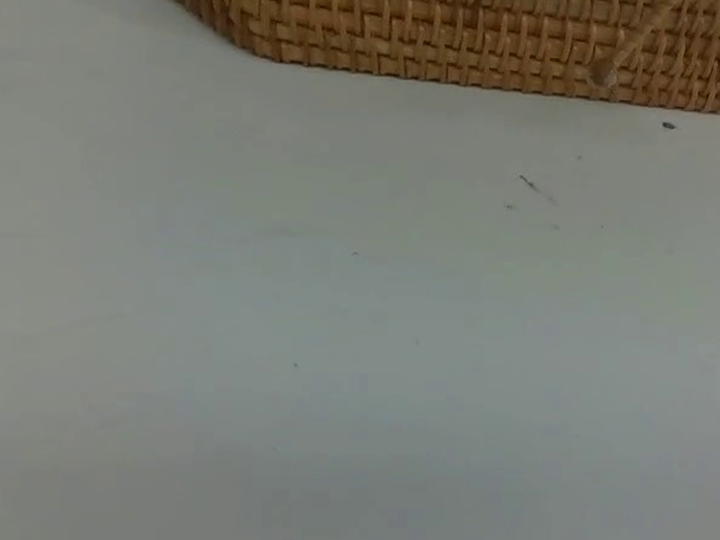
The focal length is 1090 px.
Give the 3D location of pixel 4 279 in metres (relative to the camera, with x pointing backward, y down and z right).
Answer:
(-0.256, 0.002, -0.079)

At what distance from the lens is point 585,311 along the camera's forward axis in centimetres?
28.3

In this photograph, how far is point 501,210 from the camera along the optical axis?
1.003 ft

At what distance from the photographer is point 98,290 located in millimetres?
259

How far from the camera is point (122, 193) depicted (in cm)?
28.3

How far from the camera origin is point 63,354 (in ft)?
0.801

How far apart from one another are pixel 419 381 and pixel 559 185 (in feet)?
0.303

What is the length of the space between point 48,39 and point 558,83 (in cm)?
15.0

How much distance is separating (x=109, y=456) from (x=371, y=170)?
4.56 inches

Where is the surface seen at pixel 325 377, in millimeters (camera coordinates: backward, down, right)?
(-252, 25, -8)

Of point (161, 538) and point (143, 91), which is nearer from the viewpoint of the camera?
point (161, 538)

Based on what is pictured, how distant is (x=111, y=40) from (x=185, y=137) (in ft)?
0.151

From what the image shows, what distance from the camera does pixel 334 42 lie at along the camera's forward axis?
1.064ft

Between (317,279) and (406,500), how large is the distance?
0.066 metres

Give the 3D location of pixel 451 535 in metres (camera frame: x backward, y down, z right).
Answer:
(-0.228, 0.056, 0.019)

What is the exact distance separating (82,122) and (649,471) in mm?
172

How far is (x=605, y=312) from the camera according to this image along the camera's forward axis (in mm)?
284

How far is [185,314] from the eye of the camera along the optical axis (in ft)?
0.847

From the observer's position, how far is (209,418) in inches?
9.40

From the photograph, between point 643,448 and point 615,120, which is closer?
point 643,448

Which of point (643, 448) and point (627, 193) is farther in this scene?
point (627, 193)
